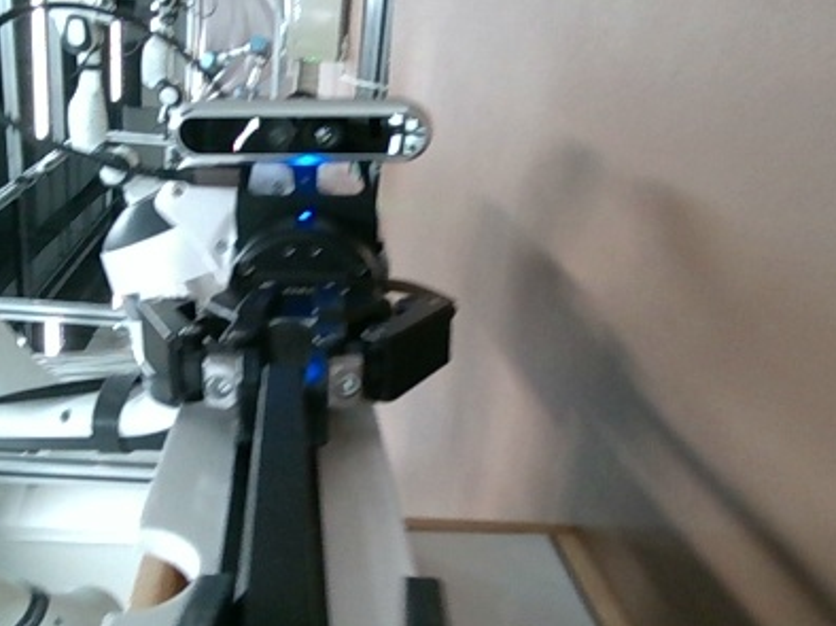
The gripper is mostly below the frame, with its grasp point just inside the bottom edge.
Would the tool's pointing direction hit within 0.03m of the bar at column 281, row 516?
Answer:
Yes
